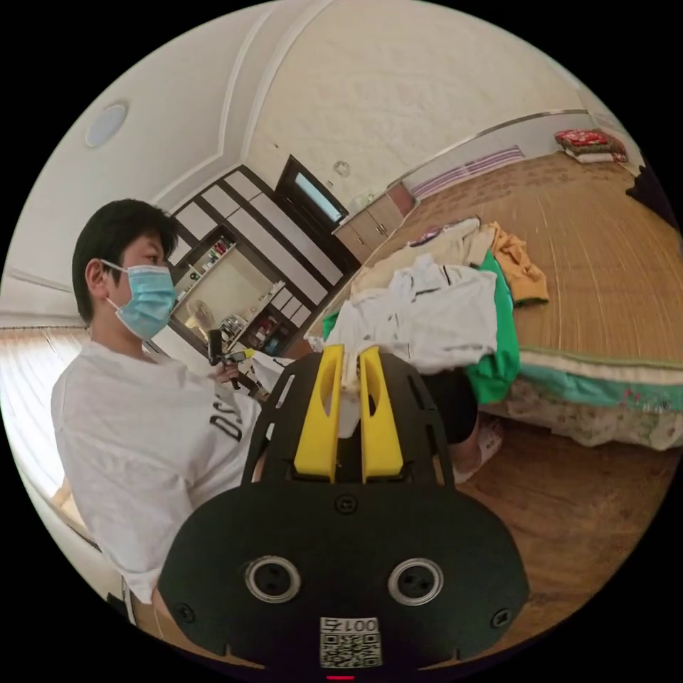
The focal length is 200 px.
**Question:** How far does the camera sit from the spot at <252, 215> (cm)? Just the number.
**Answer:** 290.9

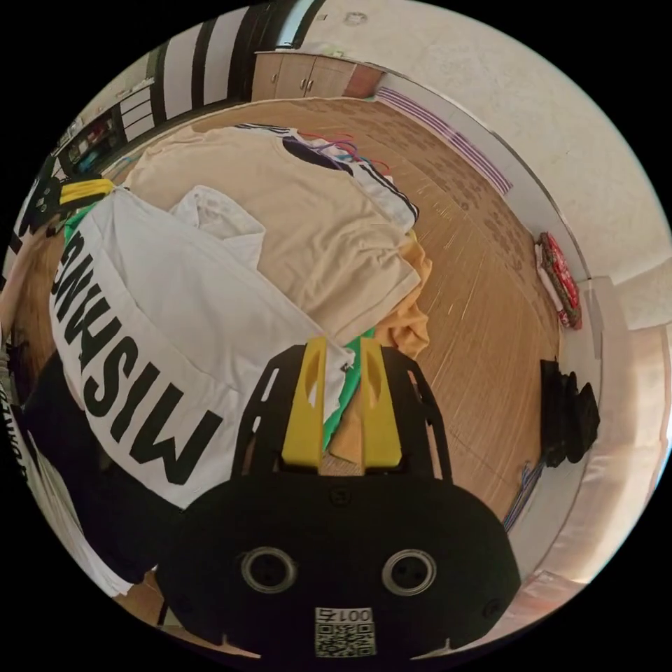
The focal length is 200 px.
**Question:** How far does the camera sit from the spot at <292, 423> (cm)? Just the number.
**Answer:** 7.0

